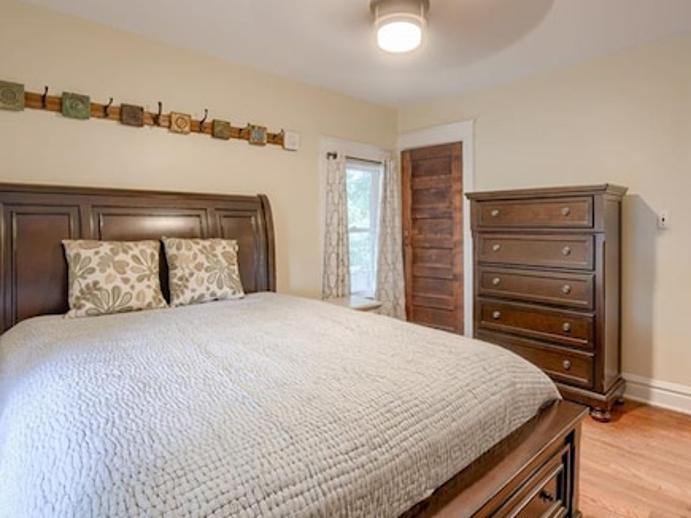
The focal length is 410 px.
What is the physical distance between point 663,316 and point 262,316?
2533mm

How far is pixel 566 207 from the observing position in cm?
248

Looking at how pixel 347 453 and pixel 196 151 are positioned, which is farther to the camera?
pixel 196 151

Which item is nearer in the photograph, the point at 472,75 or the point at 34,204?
the point at 34,204

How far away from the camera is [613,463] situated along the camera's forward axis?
205cm

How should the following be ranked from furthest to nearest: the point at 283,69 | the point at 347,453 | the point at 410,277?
the point at 410,277 > the point at 283,69 > the point at 347,453

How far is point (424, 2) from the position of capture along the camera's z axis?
1.97 meters

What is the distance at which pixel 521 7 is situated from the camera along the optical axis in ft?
6.88

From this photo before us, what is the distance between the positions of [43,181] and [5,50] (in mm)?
696

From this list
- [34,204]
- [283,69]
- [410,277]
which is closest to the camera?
[34,204]

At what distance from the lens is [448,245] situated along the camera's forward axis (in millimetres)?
3768

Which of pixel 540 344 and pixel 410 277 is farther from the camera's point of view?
pixel 410 277

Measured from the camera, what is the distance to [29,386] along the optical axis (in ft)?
3.94

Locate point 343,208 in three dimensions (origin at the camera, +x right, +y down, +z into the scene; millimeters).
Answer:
(-2, -454, 3628)

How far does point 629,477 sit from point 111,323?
249cm

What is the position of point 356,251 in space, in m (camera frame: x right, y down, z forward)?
(0.12, -0.08, 4.00)

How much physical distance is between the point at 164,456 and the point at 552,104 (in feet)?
10.9

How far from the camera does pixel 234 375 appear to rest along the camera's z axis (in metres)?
1.22

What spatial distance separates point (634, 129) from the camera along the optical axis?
8.58ft

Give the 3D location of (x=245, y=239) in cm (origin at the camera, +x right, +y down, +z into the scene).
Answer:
(-69, -15, 294)

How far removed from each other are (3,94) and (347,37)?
188cm

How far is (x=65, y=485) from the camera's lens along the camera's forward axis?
76 centimetres

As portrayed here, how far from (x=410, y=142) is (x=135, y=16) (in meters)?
2.49
